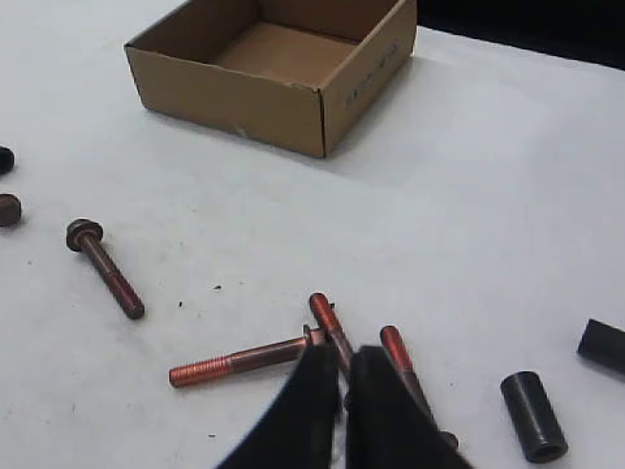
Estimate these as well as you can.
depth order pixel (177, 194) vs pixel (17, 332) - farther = Pixel (177, 194)
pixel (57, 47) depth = 0.541 m
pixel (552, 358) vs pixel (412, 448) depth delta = 0.219 m
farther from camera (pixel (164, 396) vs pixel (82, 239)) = Pixel (82, 239)
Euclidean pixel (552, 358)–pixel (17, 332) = 0.264 m
